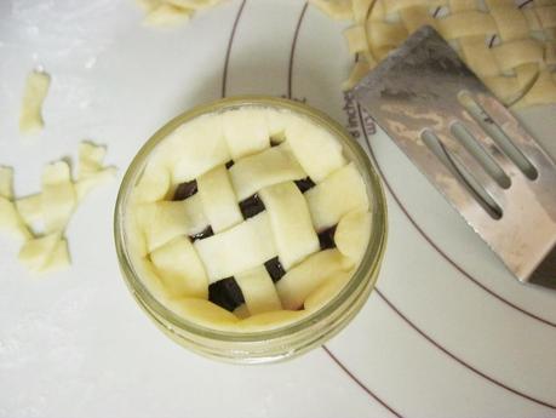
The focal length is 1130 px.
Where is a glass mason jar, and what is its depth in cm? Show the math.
Position in the image: (286, 333)
Endpoints: (170, 336), (368, 161)
Span in pixels = √((368 − 170)² + (336 − 161)²) = 264 px
Actual span ≈ 7.6 cm
Distance = focal length × actual span ÷ span in pixels = 1130 × 7.6 ÷ 264 = 32.5 cm
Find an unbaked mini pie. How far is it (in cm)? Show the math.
Position in the image: (247, 218)
Endpoints: (126, 245), (368, 192)
Span in pixels = √((368 − 126)² + (245 − 192)²) = 248 px
Actual span ≈ 7.6 cm
Distance = focal length × actual span ÷ span in pixels = 1130 × 7.6 ÷ 248 = 34.6 cm
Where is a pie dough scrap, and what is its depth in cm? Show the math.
Position in the image: (49, 209)
Endpoints: (18, 258), (89, 143)
Span in pixels = √((89 − 18)² + (258 − 143)²) = 135 px
Actual span ≈ 4.5 cm
Distance = focal length × actual span ÷ span in pixels = 1130 × 4.5 ÷ 135 = 37.7 cm
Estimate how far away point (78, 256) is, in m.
0.372
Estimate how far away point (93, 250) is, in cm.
37.3
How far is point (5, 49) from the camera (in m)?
0.407
